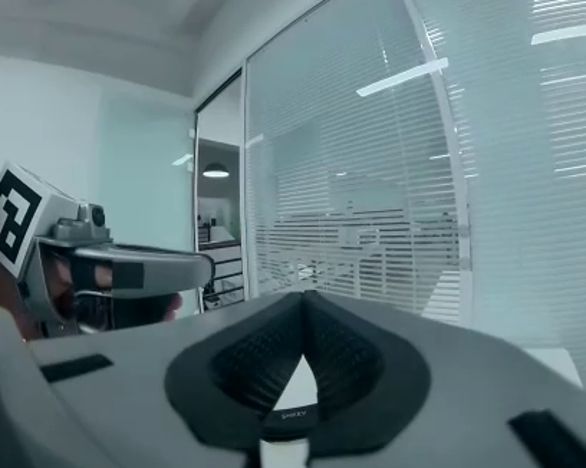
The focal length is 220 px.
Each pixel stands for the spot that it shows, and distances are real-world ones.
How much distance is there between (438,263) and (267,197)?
83.4 cm

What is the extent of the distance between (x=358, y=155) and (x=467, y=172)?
1.237ft

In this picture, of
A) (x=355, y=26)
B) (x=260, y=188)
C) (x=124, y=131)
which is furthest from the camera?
(x=124, y=131)

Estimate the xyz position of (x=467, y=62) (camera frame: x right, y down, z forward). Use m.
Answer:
(0.545, -0.498, 0.413)

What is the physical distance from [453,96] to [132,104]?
2279 millimetres

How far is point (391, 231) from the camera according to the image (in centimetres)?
70.1

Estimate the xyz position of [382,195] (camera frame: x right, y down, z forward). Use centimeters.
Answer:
(30.9, -12.3, 70.1)

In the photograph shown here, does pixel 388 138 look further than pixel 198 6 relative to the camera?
No

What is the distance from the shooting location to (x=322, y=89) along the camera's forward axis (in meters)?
0.795

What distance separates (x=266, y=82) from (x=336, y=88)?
1.686 ft

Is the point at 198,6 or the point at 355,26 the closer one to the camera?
the point at 355,26

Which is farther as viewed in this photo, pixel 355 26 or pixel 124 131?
pixel 124 131

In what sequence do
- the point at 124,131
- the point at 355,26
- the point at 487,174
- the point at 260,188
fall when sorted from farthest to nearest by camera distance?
the point at 124,131, the point at 260,188, the point at 355,26, the point at 487,174

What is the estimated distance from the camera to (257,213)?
119.9cm

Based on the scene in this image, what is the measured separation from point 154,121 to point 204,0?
1.300m

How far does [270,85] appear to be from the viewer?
1010mm

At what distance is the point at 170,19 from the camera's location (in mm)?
1361

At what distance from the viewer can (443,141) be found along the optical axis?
1.746 ft

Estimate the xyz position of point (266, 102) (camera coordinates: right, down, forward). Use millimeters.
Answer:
(-155, -723, 1052)

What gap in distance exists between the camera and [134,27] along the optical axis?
48.88 inches

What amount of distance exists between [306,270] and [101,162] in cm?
181.3

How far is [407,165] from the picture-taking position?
2.051 feet

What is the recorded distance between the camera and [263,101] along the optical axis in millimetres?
1065
